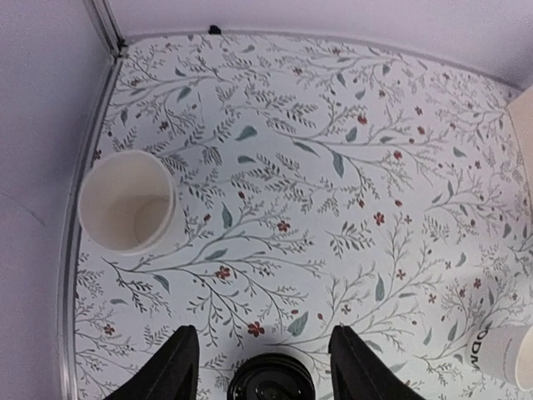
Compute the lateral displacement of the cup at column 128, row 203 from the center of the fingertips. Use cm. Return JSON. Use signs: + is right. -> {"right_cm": -14.6}
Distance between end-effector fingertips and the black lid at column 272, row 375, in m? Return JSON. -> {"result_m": 0.193}
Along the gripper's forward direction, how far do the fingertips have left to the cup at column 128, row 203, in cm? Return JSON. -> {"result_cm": 18.8}
